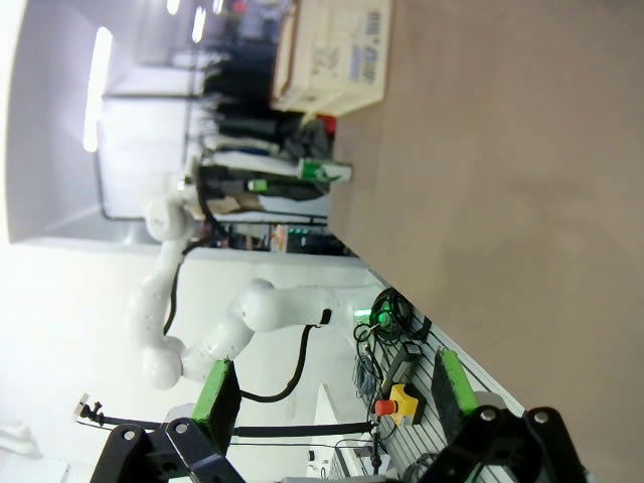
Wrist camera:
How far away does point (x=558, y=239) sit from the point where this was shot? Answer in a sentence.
It's about 0.30 meters away.
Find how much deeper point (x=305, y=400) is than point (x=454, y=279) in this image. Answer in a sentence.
It's 1.57 meters deeper.
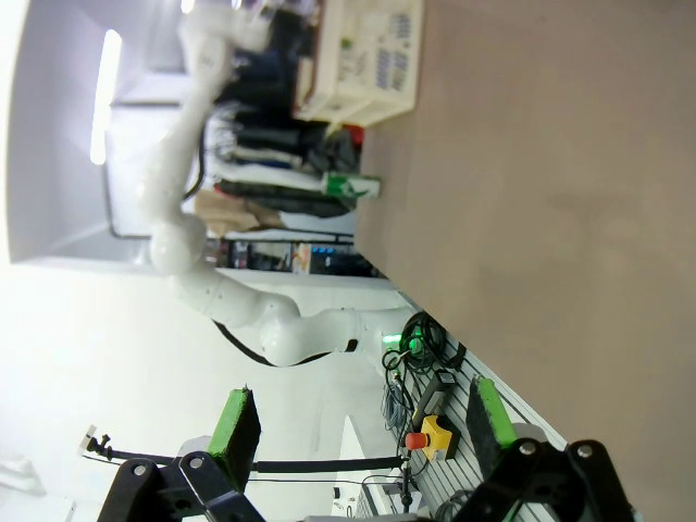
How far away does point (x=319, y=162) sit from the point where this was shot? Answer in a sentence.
It's about 1.69 meters away.
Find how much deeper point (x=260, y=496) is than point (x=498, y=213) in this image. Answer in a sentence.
It's 1.43 meters deeper.
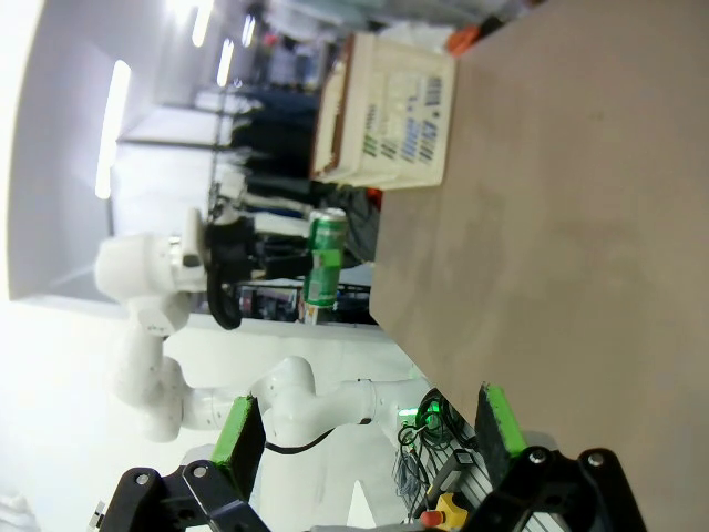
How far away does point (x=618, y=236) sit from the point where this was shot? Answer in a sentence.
It's about 0.33 meters away.
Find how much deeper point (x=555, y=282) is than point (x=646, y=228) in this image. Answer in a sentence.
It's 0.12 meters deeper.
